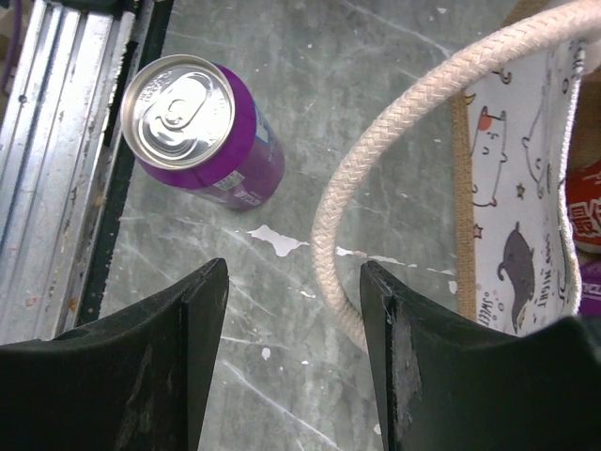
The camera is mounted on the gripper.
- What's the range from the camera to the point at column 300, row 155?
- 27.7 cm.
- Which sits further from the lens, the point at column 24, row 97 or the point at column 217, row 124?
- The point at column 24, row 97.
- Can you see whether the point at column 405, row 314 or the point at column 107, row 124 is farther from the camera?
- The point at column 107, row 124.
- i need the depth for the point at column 43, row 192
- 29.4 cm.
- What depth would a depth sensor at the camera report for the point at column 316, row 34?
- 28.3 cm.
- How far from the point at column 316, row 34 is the point at column 24, row 97?
- 24.4 cm.
